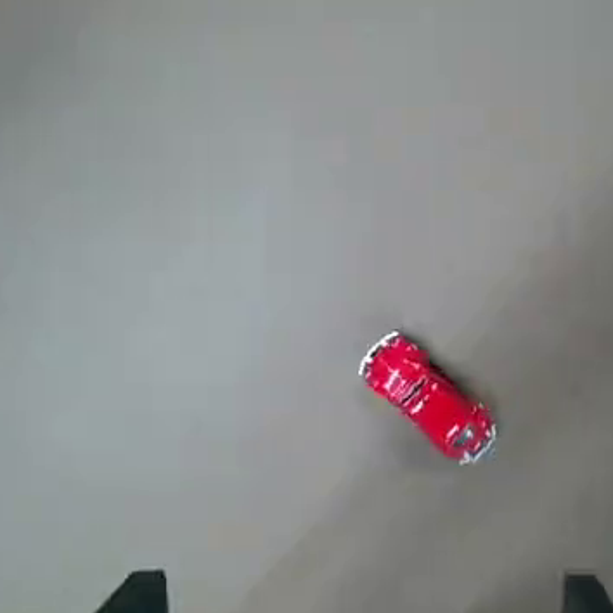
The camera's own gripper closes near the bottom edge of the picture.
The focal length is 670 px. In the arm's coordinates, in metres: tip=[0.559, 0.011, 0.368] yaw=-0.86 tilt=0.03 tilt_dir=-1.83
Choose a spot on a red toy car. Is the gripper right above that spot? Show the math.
Red toy car: at (395, 366)
Where the gripper would land: (394, 365)
Offset right in the image ≈ 0.001 m
Offset up in the image ≈ 0.000 m
Image right, in the arm's axes = (cos(yaw), sin(yaw)) = (cos(-0.86), sin(-0.86)) = (0.652, -0.758)
Image up, in the arm's axes = (-sin(yaw), cos(yaw)) = (0.758, 0.652)
Move = offset right × image right + offset up × image up = 0.001 × (0.652, -0.758) + 0.000 × (0.758, 0.652) = (0.001, -0.001) m
Goal = tip + move = (0.559, 0.011) + (0.001, -0.001) = (0.560, 0.010) m
Distance to move = √(0.001² + (-0.001)²) = 0.001 m
Lined up (within 0.02 m)? 0.001 < 0.02, so yes
